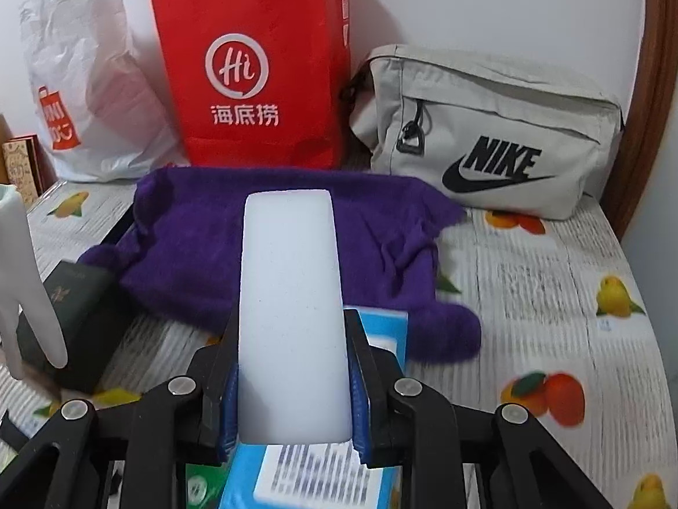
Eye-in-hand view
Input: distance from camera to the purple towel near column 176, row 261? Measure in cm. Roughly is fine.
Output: 36 cm
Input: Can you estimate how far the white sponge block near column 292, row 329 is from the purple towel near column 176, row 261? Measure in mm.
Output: 295 mm
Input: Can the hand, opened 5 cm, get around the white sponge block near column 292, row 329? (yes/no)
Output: yes
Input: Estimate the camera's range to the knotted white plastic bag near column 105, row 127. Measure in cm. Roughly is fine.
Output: 43 cm
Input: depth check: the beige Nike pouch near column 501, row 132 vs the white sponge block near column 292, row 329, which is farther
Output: the beige Nike pouch
